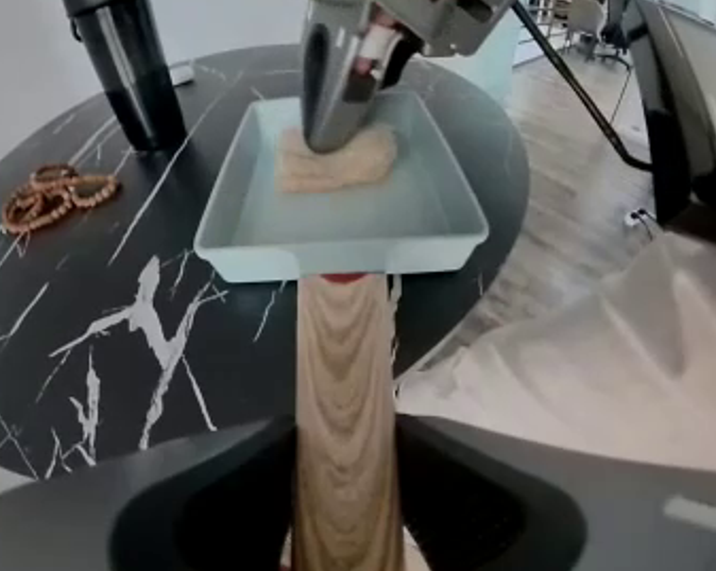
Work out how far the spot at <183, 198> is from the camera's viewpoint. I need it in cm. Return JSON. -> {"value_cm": 24.6}
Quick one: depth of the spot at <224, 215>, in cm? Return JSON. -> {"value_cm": 19.6}
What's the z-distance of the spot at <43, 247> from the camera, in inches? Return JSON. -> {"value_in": 8.5}
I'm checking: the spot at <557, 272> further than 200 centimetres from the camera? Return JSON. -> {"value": false}
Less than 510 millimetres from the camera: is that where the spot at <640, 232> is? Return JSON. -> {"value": false}
